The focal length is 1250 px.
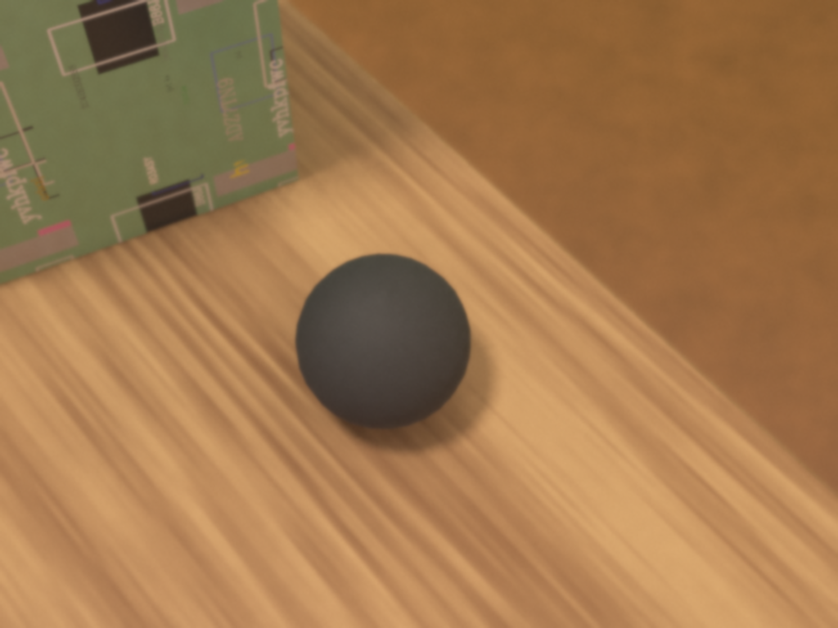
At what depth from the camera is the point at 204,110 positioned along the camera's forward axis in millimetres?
324

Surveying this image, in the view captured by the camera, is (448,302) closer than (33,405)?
Yes

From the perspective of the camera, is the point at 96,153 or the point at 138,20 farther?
the point at 96,153

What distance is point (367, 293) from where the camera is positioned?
0.968 ft

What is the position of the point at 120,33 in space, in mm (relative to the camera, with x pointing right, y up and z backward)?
(-69, 65, -291)

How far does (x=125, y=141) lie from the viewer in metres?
0.321

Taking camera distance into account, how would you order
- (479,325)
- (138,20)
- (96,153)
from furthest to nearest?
(479,325) → (96,153) → (138,20)

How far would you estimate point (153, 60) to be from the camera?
0.302 metres

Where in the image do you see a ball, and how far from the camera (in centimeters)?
(383,341), 29.1 centimeters

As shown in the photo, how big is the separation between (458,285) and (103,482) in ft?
0.356

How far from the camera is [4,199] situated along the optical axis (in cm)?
31.9

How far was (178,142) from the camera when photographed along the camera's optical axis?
12.98 inches

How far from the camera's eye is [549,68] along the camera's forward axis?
1.561 metres

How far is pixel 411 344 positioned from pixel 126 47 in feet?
0.318

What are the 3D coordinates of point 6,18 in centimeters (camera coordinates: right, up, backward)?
(-9.0, 6.5, -27.3)

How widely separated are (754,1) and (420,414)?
1456 mm

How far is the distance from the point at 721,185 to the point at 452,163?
1159 mm

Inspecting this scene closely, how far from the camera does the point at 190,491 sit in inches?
12.42
